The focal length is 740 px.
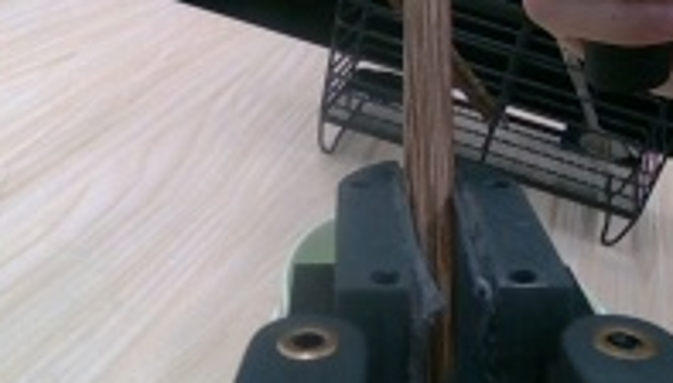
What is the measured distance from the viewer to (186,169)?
441 millimetres

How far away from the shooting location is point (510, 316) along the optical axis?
7.7cm

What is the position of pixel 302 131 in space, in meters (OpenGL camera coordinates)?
(-0.023, 0.041, -0.504)

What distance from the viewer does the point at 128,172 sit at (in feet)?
1.405

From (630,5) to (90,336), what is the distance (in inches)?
9.87

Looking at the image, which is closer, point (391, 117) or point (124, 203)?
point (124, 203)

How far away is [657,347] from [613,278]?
38.3cm

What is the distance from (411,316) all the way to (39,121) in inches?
16.73

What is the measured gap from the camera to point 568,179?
0.494 metres

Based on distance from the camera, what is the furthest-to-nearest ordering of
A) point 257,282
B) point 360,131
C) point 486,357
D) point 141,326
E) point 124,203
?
1. point 360,131
2. point 124,203
3. point 257,282
4. point 141,326
5. point 486,357

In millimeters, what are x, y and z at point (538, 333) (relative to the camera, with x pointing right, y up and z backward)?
(21, -15, -77)

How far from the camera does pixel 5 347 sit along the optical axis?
30.8cm

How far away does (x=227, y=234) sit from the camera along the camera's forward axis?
0.397 m

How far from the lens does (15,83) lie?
0.488 m

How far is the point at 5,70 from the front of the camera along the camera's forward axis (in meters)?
0.500

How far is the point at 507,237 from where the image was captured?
0.284 ft

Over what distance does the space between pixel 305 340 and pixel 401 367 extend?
1.1 centimetres

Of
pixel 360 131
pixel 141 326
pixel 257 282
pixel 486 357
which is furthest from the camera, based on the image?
pixel 360 131

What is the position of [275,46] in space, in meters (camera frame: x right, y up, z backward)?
(-0.051, 0.121, -0.617)

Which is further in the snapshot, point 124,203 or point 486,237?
point 124,203

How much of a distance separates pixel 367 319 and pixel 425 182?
2.6 centimetres

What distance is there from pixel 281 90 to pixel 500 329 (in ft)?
1.596

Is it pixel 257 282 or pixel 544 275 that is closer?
pixel 544 275
